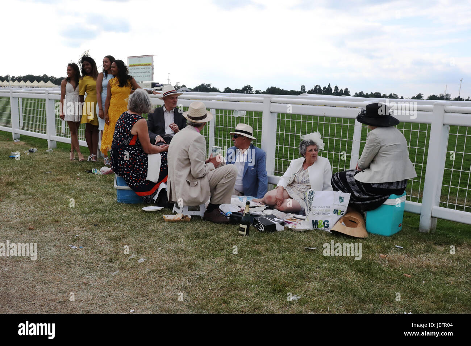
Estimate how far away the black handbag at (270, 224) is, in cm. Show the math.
Edges: (252, 223), (284, 223)
Real size ~ 37.6 cm
Size in the image = 284 - 252 = 32 px
Focal length ~ 420 px
Depth = focal length * real size / size in the image = 420 * 37.6 / 32 = 493.5 cm
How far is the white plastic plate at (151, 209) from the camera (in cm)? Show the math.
Edges: (141, 208), (163, 207)
Real size ~ 29.6 cm
Size in the image = sqrt((163 - 141)**2 + (208 - 207)**2) = 22 px
Depth = focal length * real size / size in the image = 420 * 29.6 / 22 = 565.1 cm
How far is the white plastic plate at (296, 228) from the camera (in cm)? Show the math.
Edges: (288, 228), (308, 228)
Real size ~ 24.6 cm
Size in the image = 308 - 288 = 20 px
Depth = focal length * real size / size in the image = 420 * 24.6 / 20 = 516.6 cm
